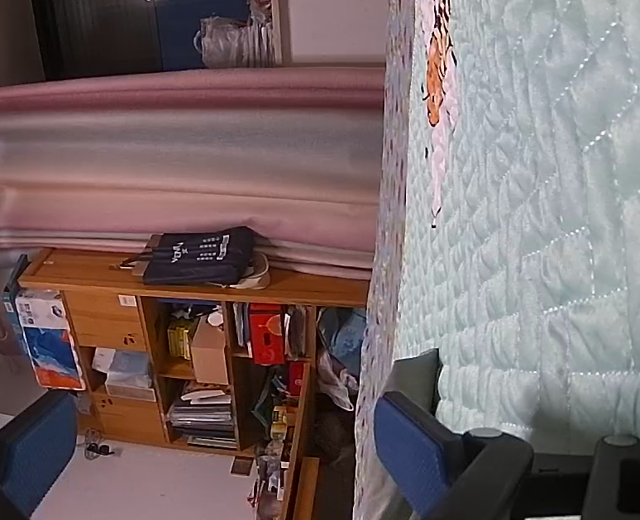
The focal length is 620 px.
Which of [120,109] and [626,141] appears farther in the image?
[120,109]

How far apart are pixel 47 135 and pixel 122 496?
5.432 ft

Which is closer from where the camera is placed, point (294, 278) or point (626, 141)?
point (626, 141)

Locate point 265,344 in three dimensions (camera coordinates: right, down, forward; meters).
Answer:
(-0.207, 0.326, 2.373)

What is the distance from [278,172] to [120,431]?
1.527m

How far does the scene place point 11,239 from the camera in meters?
2.560

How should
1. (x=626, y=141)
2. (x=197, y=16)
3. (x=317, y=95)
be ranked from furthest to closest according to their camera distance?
(x=197, y=16)
(x=317, y=95)
(x=626, y=141)

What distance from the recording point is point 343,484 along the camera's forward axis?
2280 millimetres

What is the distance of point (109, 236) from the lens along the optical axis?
97.94 inches

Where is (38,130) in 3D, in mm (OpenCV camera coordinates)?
(-1139, -537, 2299)

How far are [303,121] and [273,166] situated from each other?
0.673 ft

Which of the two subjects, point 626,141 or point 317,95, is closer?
point 626,141

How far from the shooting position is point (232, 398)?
8.406 feet

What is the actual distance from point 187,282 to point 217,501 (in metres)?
1.072

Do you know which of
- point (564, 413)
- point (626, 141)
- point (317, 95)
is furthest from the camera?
point (317, 95)

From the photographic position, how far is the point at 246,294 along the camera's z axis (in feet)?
7.375

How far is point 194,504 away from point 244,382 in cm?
63.4

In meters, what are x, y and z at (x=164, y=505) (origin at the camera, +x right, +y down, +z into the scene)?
(-0.679, 1.115, 2.572)

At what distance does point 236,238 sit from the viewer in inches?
92.50

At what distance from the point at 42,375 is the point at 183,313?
2.639ft

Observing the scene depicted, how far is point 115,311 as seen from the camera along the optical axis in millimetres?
2377

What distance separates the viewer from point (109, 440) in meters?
2.875

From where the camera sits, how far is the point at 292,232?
234.9 centimetres
